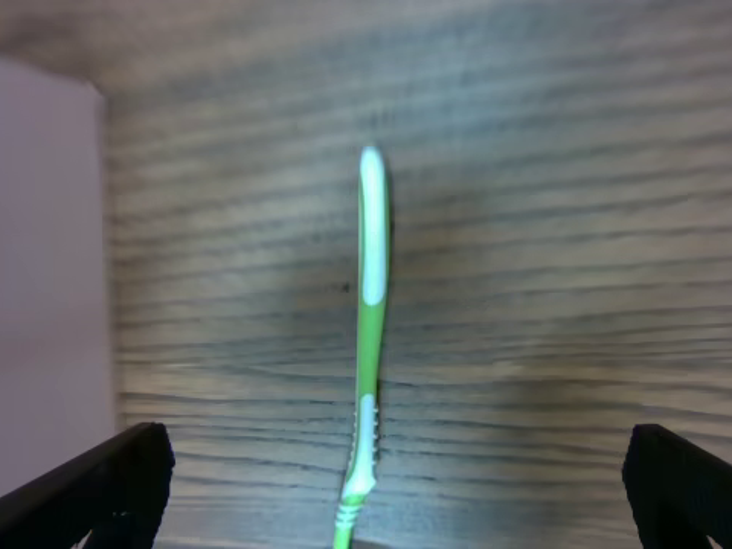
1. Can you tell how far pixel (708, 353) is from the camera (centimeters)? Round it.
16
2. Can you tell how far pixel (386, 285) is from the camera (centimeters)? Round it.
17
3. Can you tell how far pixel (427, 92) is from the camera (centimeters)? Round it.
16
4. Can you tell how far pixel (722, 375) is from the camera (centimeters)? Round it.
16
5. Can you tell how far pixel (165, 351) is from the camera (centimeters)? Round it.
18
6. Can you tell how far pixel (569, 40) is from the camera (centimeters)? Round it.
15
